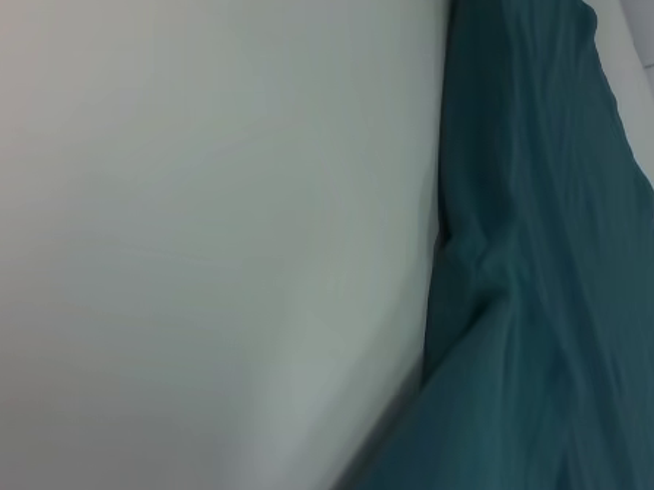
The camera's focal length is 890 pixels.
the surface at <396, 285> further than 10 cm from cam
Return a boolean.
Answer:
true
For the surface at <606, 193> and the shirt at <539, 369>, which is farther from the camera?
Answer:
surface at <606, 193>
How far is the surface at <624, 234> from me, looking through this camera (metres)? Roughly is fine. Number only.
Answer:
0.64
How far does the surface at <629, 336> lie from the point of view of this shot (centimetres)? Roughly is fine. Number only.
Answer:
58
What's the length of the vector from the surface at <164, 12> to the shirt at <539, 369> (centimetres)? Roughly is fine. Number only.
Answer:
21
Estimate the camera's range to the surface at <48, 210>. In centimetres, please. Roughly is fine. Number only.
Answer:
15
